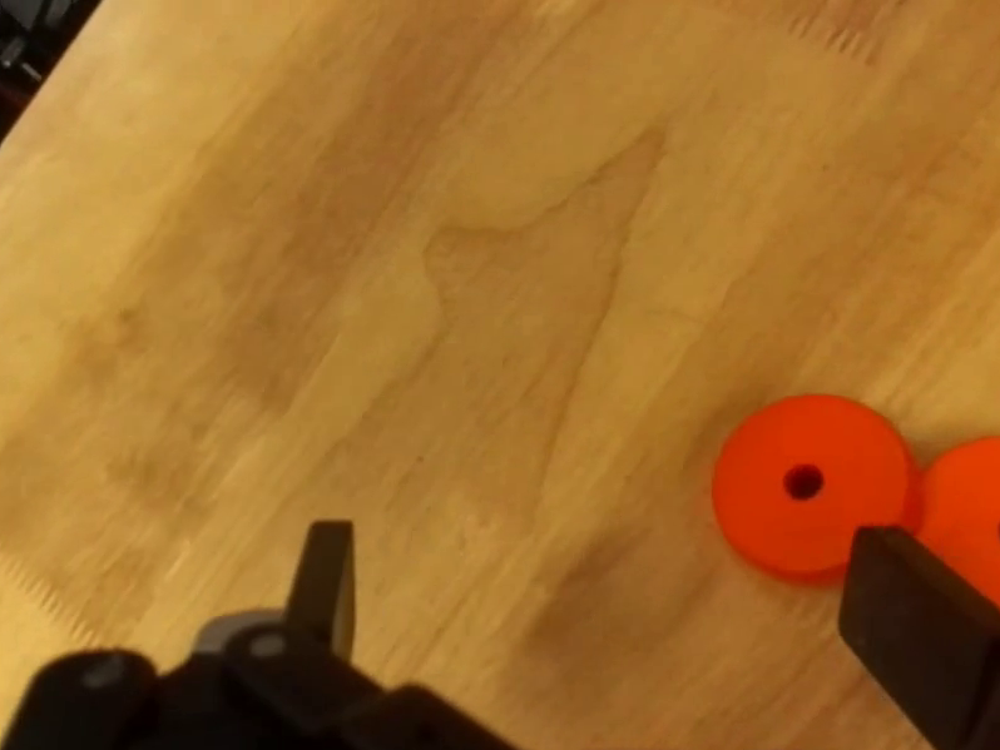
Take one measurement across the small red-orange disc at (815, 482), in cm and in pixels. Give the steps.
Real size ~ 3.7 cm
Edges: (731, 545), (892, 426)
Apparent size = sqrt((892 - 731)**2 + (545 - 426)**2) = 200 px
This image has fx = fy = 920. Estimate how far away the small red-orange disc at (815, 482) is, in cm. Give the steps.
Distance = focal length * real size / apparent size = 920 * 3.7 / 200 = 17.0 cm
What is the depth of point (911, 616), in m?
0.139
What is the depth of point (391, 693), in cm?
9.9
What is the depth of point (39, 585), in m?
0.244
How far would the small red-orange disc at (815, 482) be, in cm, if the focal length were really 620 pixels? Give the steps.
Distance = focal length * real size / apparent size = 620 * 3.7 / 200 = 11.5 cm
